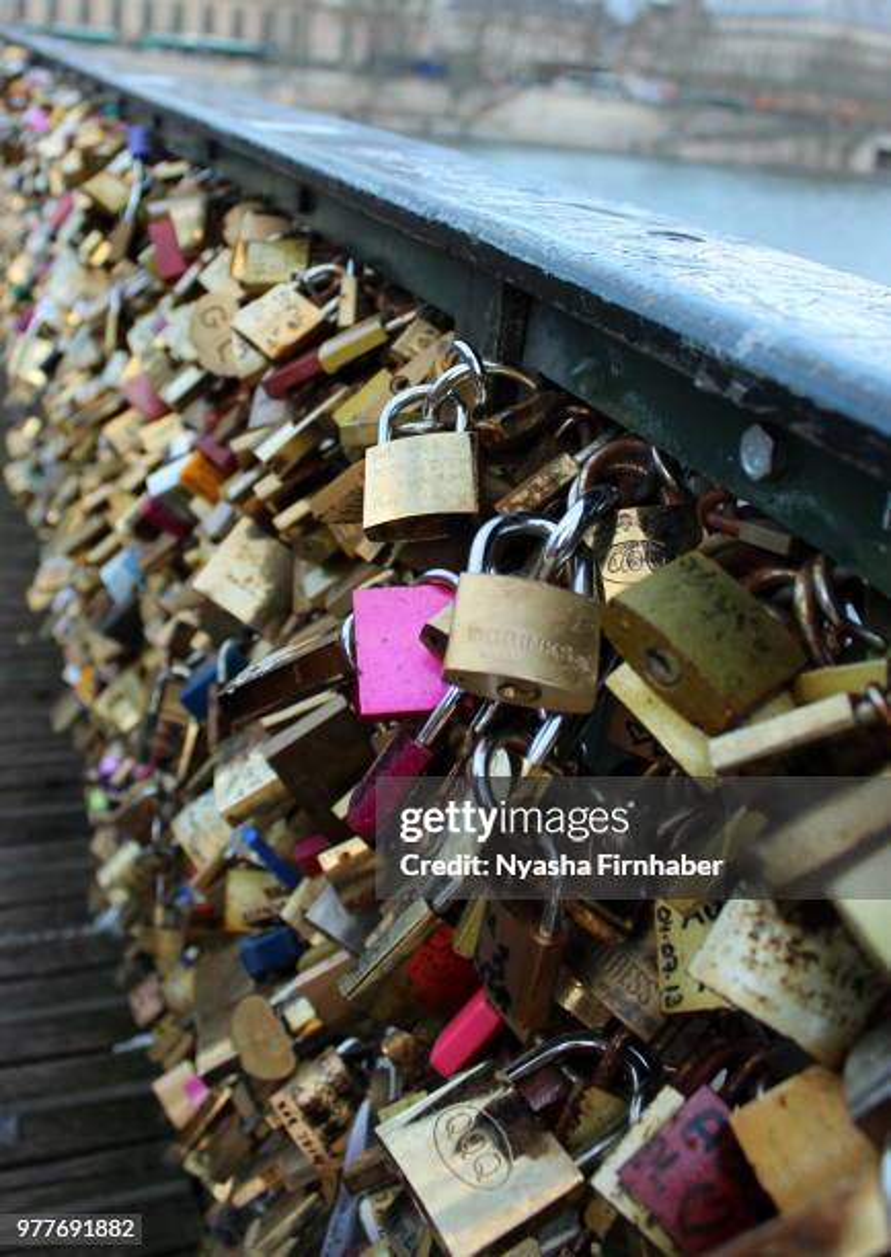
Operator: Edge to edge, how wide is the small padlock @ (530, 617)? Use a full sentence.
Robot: The small padlock @ (530, 617) has a width of 3.5 centimetres.
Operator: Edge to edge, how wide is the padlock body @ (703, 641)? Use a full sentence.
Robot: The padlock body @ (703, 641) has a width of 4.1 centimetres.
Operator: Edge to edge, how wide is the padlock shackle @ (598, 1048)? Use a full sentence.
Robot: The padlock shackle @ (598, 1048) has a width of 3.1 centimetres.
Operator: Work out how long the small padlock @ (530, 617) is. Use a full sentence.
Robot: Physically, the small padlock @ (530, 617) is about 5.2 centimetres in length.
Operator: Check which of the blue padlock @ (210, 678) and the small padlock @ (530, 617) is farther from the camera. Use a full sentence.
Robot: Of the blue padlock @ (210, 678) and the small padlock @ (530, 617), the camera is farther from the blue padlock.
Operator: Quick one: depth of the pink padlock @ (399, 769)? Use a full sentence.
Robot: The distance between the lens and the pink padlock @ (399, 769) is 53.0 centimetres.
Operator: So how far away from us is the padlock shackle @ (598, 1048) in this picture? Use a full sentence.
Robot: In camera coordinates, the padlock shackle @ (598, 1048) has a depth of 48.6 centimetres.
